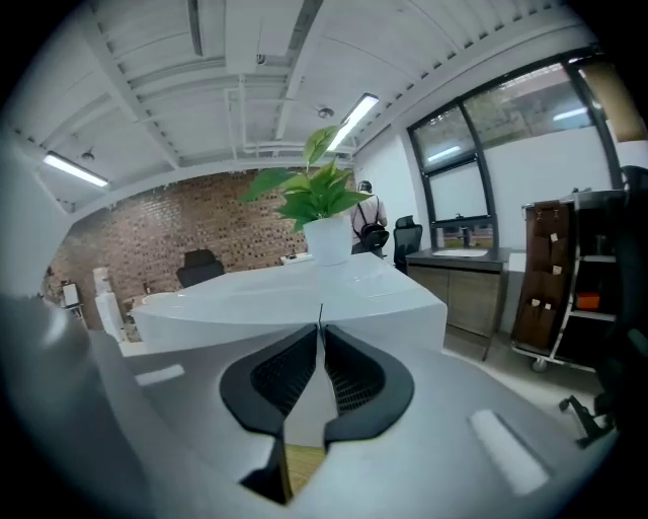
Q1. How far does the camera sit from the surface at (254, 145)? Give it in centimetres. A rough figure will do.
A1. About 193cm.

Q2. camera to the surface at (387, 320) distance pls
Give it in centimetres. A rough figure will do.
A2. About 10cm.

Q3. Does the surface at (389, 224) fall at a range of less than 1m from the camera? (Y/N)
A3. N.

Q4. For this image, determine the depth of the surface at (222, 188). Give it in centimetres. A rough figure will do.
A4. About 219cm.

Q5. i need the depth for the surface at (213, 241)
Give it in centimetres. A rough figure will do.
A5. About 218cm.

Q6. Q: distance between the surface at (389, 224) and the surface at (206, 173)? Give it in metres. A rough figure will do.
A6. About 3.30m.

